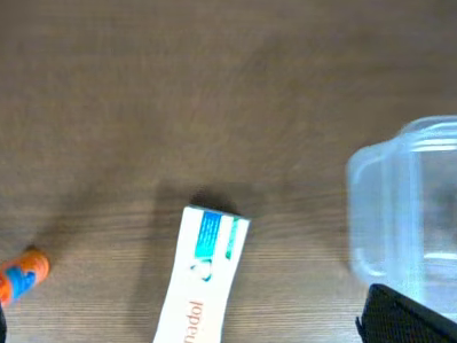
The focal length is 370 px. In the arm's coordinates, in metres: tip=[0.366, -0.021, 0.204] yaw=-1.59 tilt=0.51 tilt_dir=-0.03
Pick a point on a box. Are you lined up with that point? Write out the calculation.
Box: at (203, 289)
Where the gripper would land: (183, 233)
Error right in the image ≈ 0.016 m
Error up in the image ≈ -0.042 m
Image right, in the arm's axes = (cos(yaw), sin(yaw)) = (cos(-1.59), sin(-1.59)) = (-0.019, -1.000)
Image up, in the arm's axes = (-sin(yaw), cos(yaw)) = (1.000, -0.019)
Move = error right * image right + error up * image up = 0.016 * (-0.019, -1.000) + (-0.042) * (1.000, -0.019) = (-0.042, -0.015) m
Target = tip + move = (0.366, -0.021) + (-0.042, -0.015) = (0.324, -0.036) m
Distance to move = sqrt((-0.042)^2 + (-0.015)^2) = 0.045 m
Lined up (within 0.02 m)? 0.045 >= 0.02, so no
